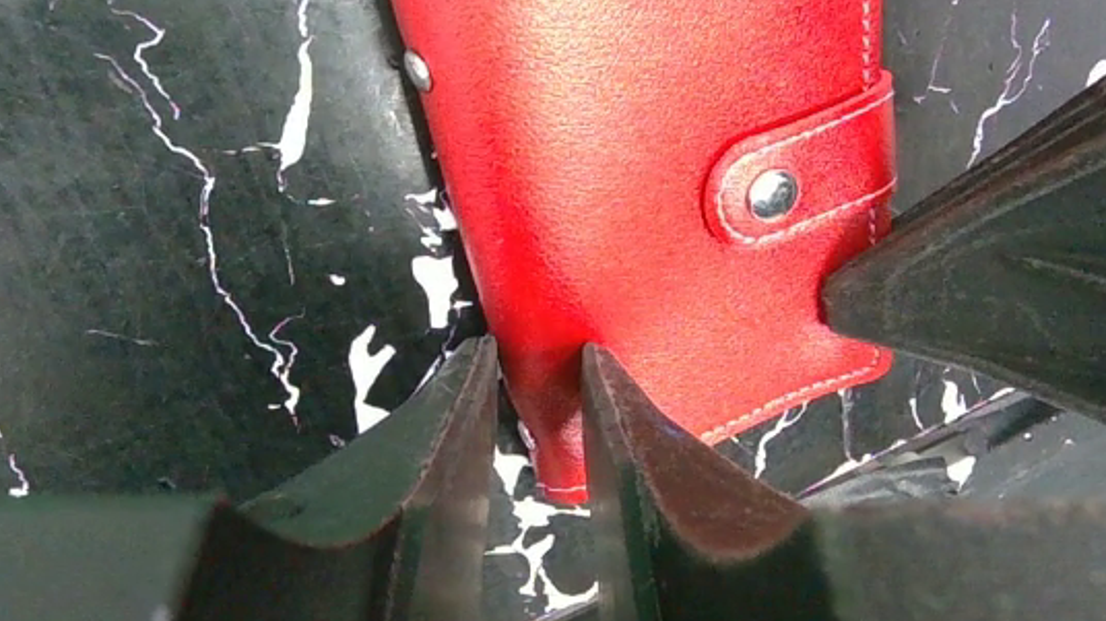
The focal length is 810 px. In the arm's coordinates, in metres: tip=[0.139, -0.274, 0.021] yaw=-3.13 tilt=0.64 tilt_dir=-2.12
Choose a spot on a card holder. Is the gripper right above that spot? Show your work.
Card holder: pixel (651, 75)
Where the gripper would land: (536, 365)
Error right in the picture: about 0.014 m
Error up in the picture: about 0.054 m
Picture right, in the arm's axes = (cos(yaw), sin(yaw)) = (cos(-3.13), sin(-3.13)) = (-1.000, -0.012)
Picture up, in the arm's axes = (-sin(yaw), cos(yaw)) = (0.012, -1.000)
Move = error right * picture right + error up * picture up = 0.014 * (-1.000, -0.012) + 0.054 * (0.012, -1.000) = (-0.013, -0.054) m
Goal = tip + move = (0.139, -0.274) + (-0.013, -0.054) = (0.126, -0.328) m
Length of the move = sqrt((-0.013)^2 + (-0.054)^2) = 0.056 m
Lined up (within 0.02 m)? 0.056 >= 0.02, so no
